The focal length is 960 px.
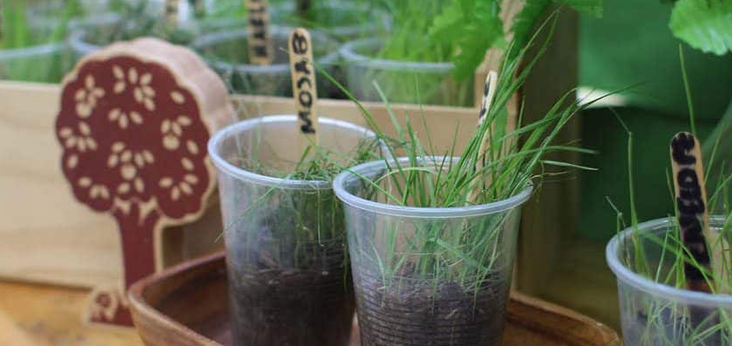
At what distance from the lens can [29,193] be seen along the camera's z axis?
85cm

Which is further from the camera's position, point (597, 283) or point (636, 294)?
point (597, 283)

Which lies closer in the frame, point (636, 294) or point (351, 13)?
point (636, 294)

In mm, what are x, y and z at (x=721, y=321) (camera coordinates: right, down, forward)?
(159, 67, 431)

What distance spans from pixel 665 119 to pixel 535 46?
0.24 m

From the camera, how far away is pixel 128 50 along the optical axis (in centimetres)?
72

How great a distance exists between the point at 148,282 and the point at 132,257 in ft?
0.28

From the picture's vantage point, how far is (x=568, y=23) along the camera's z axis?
0.78 metres

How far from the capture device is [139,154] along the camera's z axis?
73 cm

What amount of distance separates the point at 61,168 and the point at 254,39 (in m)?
0.19

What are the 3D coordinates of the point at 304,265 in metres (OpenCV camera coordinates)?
(-0.04, 0.06, 0.61)

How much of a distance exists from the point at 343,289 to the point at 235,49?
1.02 ft

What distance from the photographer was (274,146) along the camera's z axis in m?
0.68

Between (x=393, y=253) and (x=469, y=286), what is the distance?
5cm

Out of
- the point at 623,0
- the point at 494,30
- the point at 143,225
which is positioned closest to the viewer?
the point at 494,30

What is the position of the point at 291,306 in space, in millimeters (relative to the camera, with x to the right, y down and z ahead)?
(-48, 86, 620)

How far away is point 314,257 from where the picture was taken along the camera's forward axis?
608mm

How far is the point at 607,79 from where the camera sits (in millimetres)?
935

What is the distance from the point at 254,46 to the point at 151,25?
0.17 m

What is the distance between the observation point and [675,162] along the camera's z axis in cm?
47

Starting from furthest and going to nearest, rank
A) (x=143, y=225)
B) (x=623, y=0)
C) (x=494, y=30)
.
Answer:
(x=623, y=0) → (x=143, y=225) → (x=494, y=30)

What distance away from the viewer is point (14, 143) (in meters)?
0.84
